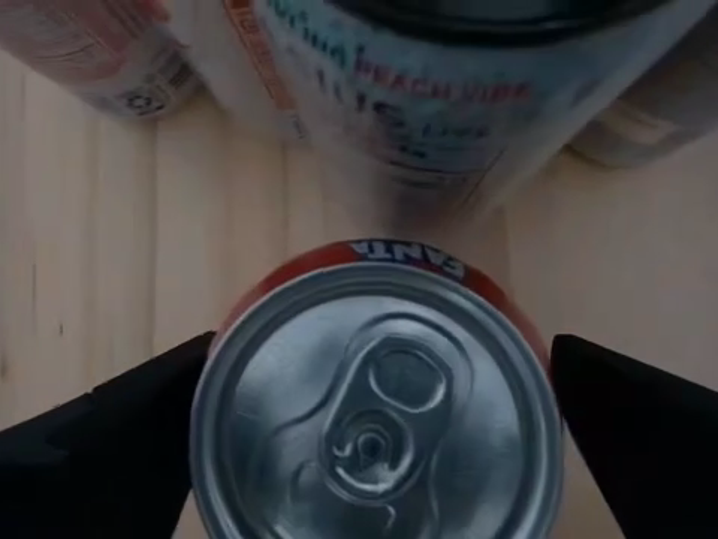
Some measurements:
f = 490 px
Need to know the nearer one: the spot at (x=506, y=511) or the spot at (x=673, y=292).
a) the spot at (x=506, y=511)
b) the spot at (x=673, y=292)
a) the spot at (x=506, y=511)
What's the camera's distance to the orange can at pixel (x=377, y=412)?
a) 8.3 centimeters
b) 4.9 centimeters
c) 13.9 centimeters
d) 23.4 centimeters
a) 8.3 centimeters
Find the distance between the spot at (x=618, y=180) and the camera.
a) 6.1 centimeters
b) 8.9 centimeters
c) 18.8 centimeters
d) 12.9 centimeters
c) 18.8 centimeters
